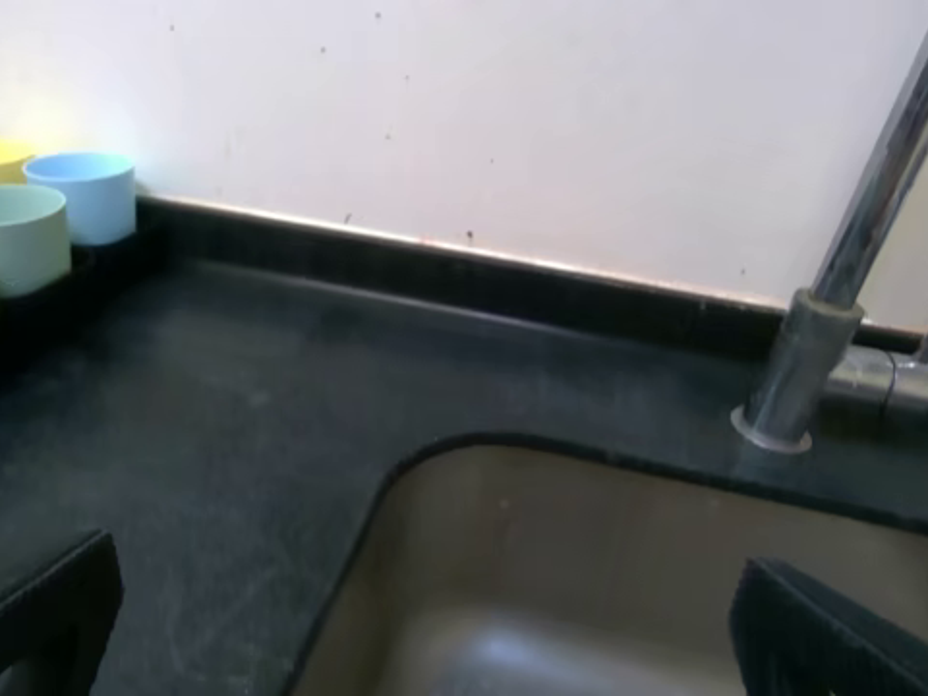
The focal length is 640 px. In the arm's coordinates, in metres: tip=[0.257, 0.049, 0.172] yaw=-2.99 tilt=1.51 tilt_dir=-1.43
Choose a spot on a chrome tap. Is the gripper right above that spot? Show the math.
Chrome tap: at (857, 252)
Going straight down, the gripper lands: below the picture
Error right in the picture ≈ 0.229 m
Error up in the picture ≈ 0.253 m
Picture right, in the arm's axes = (cos(yaw), sin(yaw)) = (cos(-2.99), sin(-2.99)) = (-0.989, -0.151)
Picture up, in the arm's axes = (-sin(yaw), cos(yaw)) = (0.151, -0.989)
Move = error right × picture right + error up × picture up = 0.229 × (-0.989, -0.151) + 0.253 × (0.151, -0.989) = (-0.188, -0.285) m
Target = tip + move = (0.257, 0.049) + (-0.188, -0.285) = (0.069, -0.236) m
Length of the move = √((-0.188)² + (-0.285)²) = 0.341 m
Lined up (within 0.02 m)? 0.341 ≥ 0.02, so no
